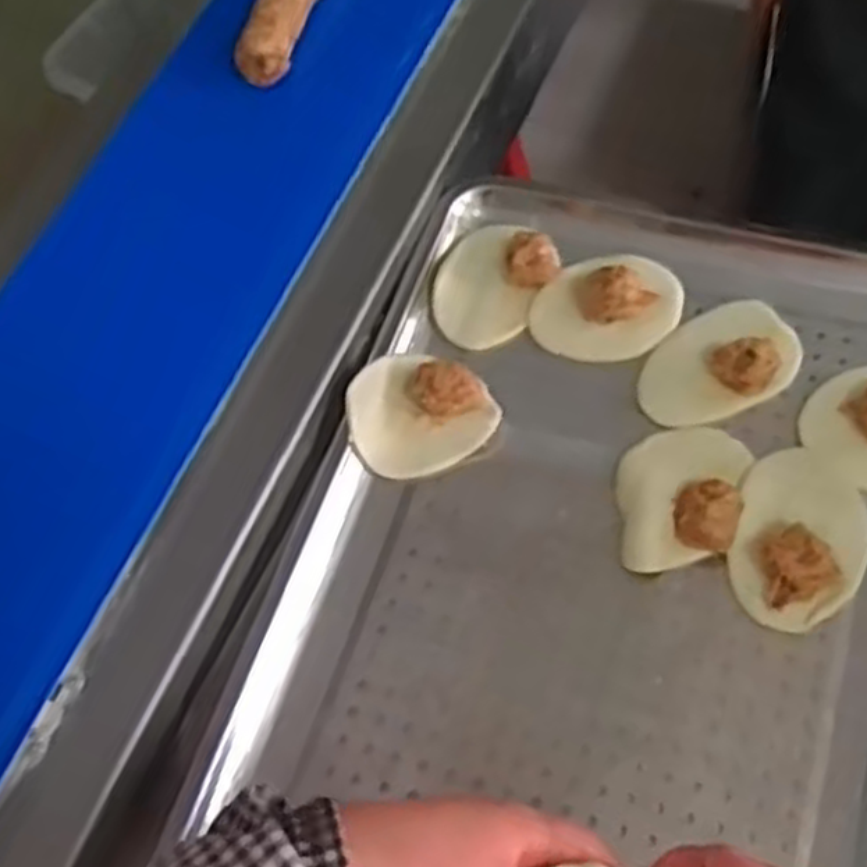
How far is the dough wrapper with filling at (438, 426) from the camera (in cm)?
67.8
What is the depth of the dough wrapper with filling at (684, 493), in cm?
64.4
